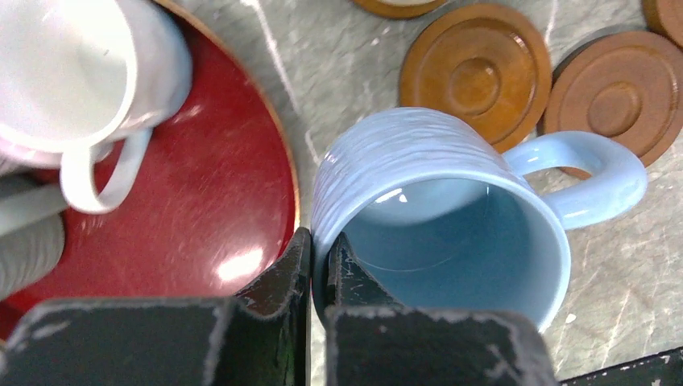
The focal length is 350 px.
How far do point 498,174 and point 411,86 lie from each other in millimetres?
156

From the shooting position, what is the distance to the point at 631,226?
29.7cm

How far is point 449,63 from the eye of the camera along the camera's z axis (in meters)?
0.244

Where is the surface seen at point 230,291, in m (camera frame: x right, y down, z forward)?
(-0.094, 0.083, 0.298)

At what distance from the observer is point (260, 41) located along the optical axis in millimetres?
243

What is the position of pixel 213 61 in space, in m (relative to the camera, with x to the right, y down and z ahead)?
(-0.088, -0.093, 0.240)

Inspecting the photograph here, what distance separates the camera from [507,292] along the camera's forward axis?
14.6 centimetres

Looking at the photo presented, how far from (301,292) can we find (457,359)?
55 millimetres

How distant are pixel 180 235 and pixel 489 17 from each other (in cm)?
28.1

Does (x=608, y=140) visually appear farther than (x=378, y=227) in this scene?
No

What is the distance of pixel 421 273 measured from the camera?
183mm

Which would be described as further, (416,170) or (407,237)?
(407,237)

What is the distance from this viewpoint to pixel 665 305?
0.324 meters

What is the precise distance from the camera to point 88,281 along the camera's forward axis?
292 millimetres

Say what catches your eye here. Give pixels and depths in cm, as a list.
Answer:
- light blue cup [451,233]: 18.4 cm

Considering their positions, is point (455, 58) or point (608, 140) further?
point (455, 58)

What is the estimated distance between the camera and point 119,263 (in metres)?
0.288

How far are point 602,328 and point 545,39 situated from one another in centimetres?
27.4
